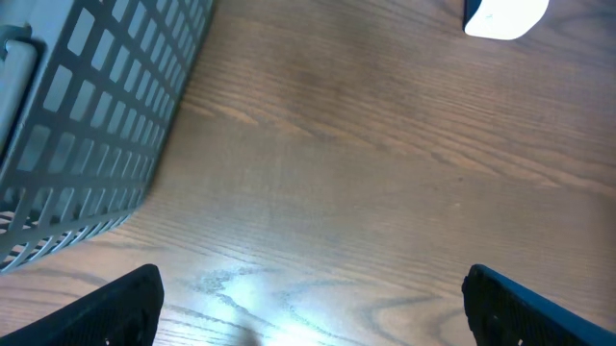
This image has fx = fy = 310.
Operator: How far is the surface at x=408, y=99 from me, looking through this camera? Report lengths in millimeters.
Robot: Approx. 443 millimeters.
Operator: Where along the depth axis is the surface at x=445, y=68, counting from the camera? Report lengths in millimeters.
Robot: Approx. 451 millimeters.
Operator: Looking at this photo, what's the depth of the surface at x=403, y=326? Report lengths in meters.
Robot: Approx. 0.416 meters.
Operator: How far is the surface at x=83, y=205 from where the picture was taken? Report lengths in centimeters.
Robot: Approx. 23.9 centimeters.
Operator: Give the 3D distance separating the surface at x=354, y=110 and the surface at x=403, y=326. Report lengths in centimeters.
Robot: Approx. 30.0 centimeters.
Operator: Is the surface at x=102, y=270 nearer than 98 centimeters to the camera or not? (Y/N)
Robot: Y.
